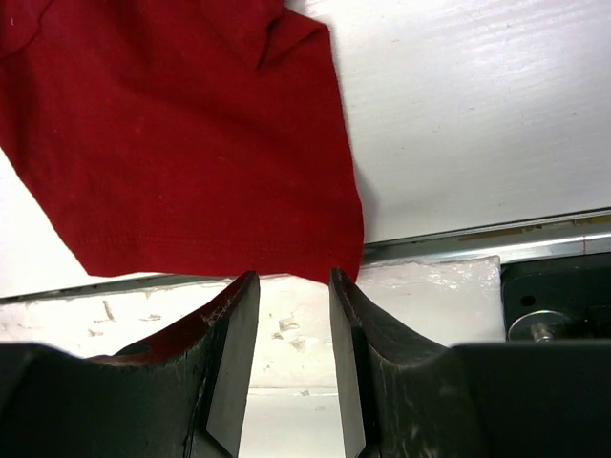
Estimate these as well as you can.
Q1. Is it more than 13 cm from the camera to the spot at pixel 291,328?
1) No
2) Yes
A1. 2

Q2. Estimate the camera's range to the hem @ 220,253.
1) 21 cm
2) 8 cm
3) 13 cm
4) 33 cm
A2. 1

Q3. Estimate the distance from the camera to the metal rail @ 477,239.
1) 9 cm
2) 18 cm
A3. 2

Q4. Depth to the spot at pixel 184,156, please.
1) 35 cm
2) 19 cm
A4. 2

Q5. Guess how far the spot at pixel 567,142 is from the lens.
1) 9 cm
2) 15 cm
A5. 2

